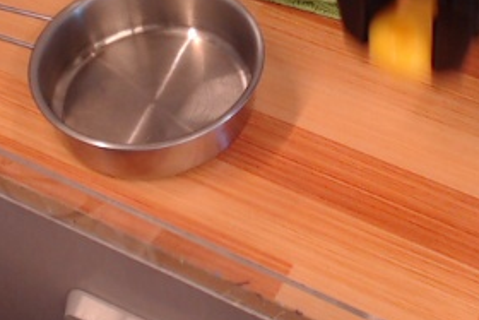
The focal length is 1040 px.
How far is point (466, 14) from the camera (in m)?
0.371
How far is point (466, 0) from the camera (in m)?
0.375
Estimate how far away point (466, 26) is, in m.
0.375
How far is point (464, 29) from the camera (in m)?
0.377
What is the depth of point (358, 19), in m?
0.404
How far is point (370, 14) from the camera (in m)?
0.408
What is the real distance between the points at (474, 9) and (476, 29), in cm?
0.9
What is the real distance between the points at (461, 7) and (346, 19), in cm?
5.3
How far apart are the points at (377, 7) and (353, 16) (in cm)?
1.4
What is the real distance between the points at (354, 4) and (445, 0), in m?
0.035
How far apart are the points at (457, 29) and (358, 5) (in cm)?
4.1
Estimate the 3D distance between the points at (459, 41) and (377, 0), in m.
0.042
